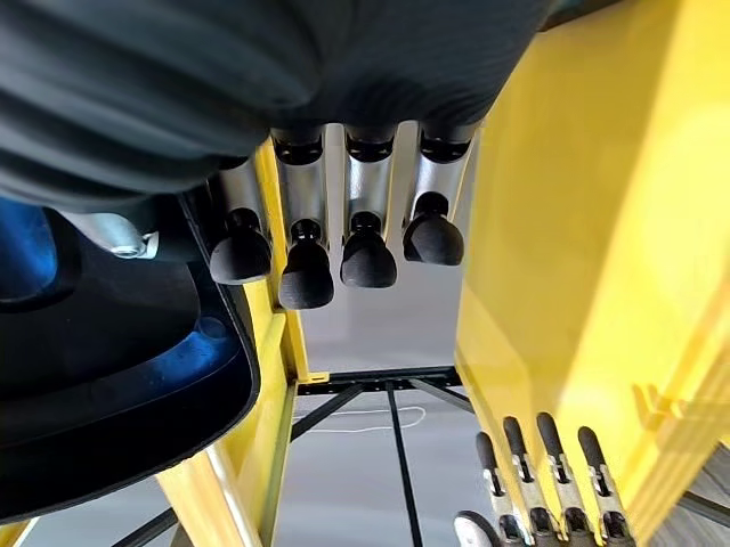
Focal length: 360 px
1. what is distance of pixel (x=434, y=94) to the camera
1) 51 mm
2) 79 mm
2)
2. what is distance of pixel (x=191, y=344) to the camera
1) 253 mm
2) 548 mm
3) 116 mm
1)
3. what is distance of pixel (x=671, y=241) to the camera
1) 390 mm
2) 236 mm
2)
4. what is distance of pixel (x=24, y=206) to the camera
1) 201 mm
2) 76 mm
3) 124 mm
1)
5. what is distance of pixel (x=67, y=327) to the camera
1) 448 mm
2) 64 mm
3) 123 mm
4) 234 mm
4)
